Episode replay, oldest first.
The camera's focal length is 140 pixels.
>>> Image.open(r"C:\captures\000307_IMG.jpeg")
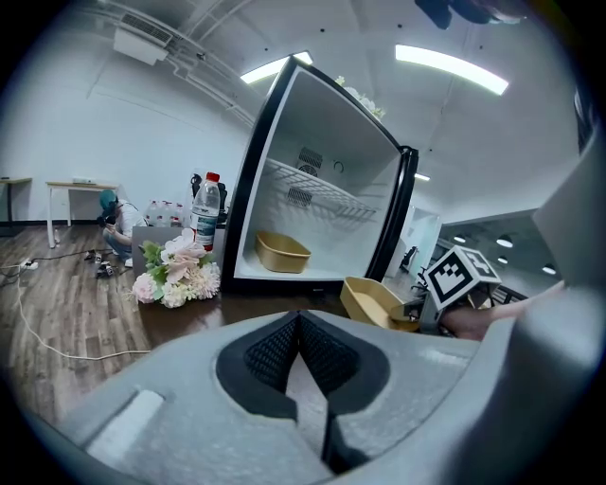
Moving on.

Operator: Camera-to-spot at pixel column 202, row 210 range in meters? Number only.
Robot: 0.288
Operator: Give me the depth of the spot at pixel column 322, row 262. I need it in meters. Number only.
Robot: 0.444
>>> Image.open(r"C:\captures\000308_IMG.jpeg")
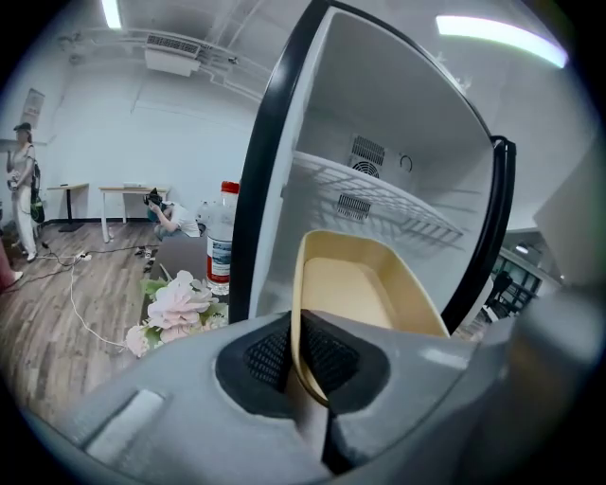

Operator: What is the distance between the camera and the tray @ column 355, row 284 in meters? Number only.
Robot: 0.157
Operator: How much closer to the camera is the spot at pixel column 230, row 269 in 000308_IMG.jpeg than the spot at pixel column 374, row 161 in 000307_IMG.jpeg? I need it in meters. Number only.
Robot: 0.305
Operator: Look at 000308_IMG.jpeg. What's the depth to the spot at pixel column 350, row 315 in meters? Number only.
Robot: 0.135
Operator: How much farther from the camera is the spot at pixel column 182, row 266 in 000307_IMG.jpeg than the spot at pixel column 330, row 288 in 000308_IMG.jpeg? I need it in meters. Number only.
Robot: 0.029
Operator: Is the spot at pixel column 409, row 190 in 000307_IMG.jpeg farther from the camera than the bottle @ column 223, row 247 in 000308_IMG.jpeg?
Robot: Yes.
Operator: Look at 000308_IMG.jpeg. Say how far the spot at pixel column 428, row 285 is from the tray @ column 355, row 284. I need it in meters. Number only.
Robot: 0.261
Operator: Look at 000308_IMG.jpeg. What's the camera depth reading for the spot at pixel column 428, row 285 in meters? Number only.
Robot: 0.259
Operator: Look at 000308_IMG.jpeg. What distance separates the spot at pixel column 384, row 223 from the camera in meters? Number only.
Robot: 0.361
